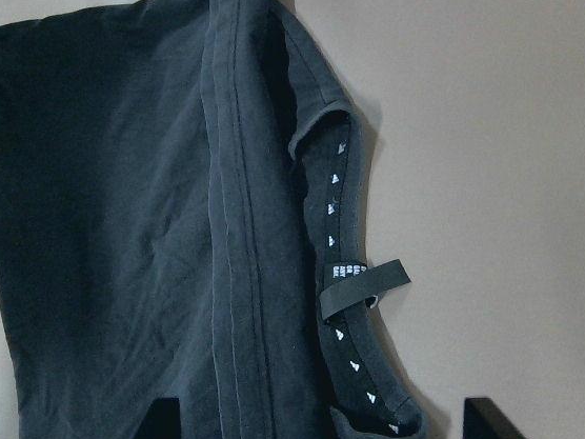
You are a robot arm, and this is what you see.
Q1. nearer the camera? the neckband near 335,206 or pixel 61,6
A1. neckband near 335,206

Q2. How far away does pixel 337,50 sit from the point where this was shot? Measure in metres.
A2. 0.360

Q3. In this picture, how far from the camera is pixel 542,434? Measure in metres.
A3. 0.223

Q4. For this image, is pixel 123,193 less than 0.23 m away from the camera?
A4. no

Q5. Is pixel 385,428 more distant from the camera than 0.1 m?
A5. yes

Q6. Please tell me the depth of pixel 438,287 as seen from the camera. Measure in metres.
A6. 0.268

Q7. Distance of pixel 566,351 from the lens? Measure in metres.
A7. 0.228

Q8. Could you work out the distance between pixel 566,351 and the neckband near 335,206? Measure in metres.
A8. 0.152

